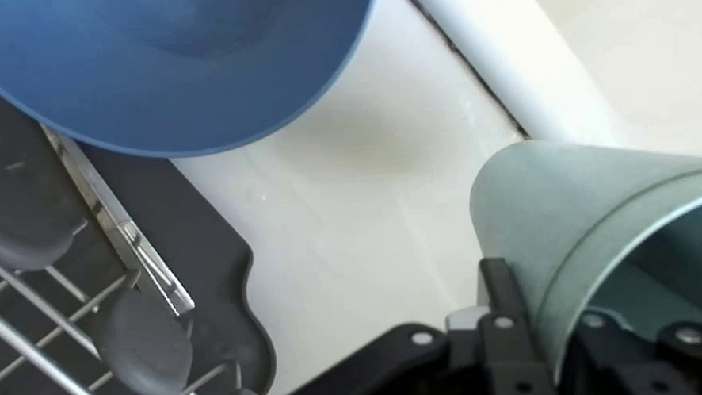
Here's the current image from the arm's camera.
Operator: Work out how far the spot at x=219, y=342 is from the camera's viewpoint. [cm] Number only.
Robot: 31.0
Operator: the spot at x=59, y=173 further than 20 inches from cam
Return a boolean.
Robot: false
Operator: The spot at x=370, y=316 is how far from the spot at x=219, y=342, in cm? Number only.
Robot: 8.5
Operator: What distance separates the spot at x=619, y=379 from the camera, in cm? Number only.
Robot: 9.3
